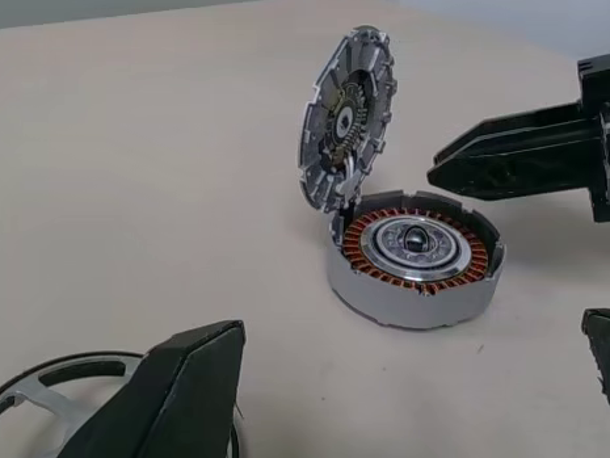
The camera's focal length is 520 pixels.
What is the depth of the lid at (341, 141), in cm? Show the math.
Physical span ≈ 8.3 cm
Edge pixels: (325, 210), (369, 26)
Apparent span = √((369 - 325)² + (210 - 26)²) = 189 px
Depth = focal length · physical span / apparent span = 520 · 8.3 / 189 = 22.8 cm
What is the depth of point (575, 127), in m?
0.208
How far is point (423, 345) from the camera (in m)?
0.226
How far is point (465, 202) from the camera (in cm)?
31.8
